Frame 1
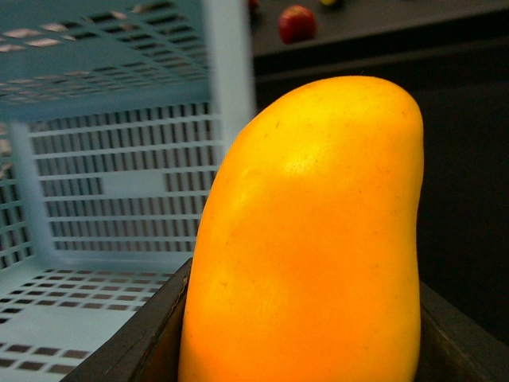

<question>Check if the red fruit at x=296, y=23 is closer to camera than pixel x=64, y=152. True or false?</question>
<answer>false</answer>
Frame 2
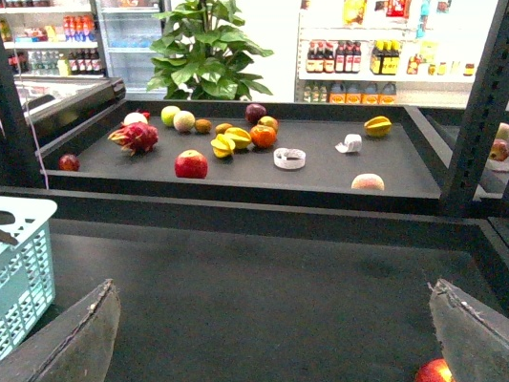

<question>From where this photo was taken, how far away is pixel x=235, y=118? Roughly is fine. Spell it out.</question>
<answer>one hundred fifty-five centimetres</answer>
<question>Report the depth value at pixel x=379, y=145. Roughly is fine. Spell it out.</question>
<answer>one hundred twenty-eight centimetres</answer>
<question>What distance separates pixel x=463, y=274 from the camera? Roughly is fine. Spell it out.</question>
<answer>seventy-three centimetres</answer>
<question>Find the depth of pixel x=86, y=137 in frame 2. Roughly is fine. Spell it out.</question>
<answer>one hundred twenty-five centimetres</answer>
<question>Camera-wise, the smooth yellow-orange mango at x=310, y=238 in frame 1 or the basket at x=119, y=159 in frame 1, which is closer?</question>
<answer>the smooth yellow-orange mango</answer>
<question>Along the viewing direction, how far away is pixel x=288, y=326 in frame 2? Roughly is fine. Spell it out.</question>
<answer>sixty-two centimetres</answer>
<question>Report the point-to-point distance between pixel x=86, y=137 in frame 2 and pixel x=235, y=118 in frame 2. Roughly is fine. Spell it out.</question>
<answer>fifty-eight centimetres</answer>
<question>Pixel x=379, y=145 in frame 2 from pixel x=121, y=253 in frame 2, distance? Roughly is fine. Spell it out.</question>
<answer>ninety centimetres</answer>
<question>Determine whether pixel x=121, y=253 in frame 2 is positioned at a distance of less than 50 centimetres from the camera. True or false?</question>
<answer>false</answer>
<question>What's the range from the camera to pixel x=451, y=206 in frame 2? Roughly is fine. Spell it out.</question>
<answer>eighty-one centimetres</answer>
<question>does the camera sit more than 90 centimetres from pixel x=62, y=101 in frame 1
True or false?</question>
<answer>false</answer>
